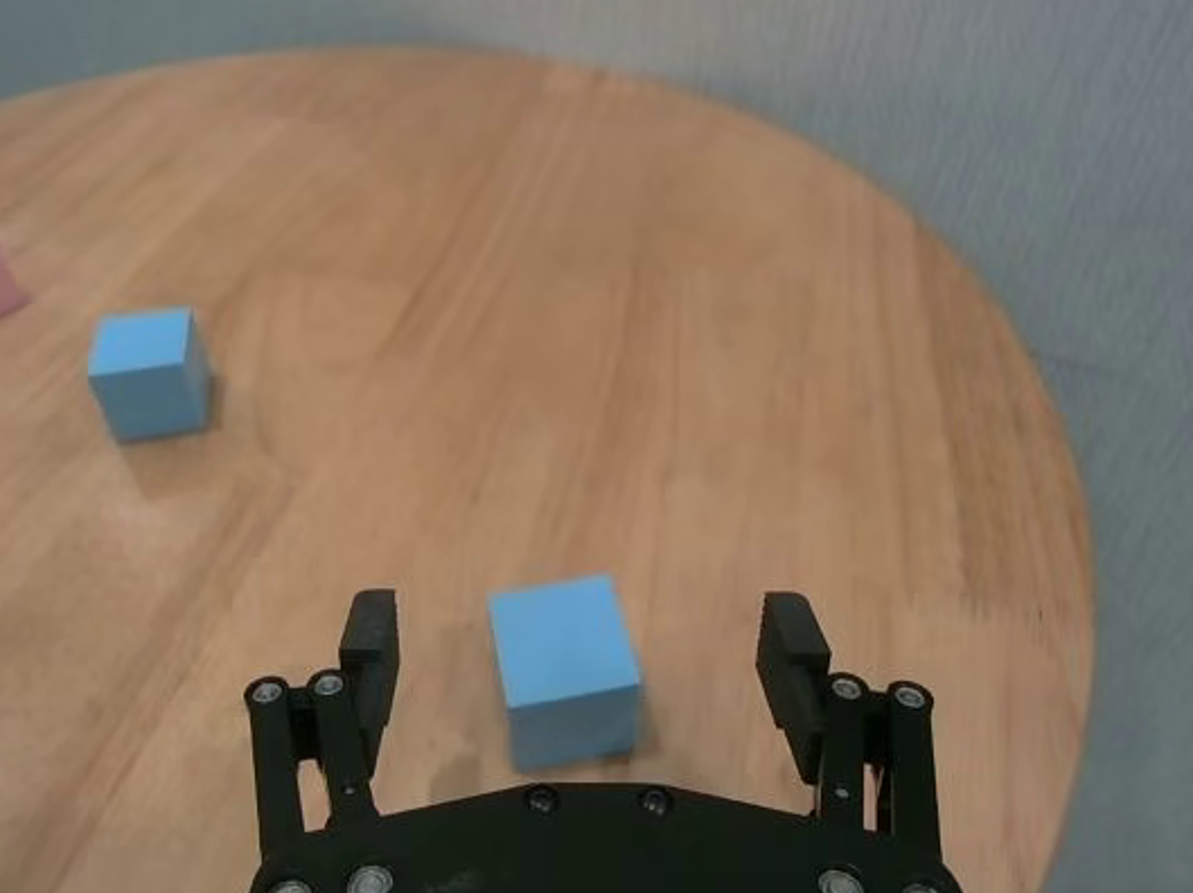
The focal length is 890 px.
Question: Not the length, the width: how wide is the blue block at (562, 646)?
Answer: 2.9 cm.

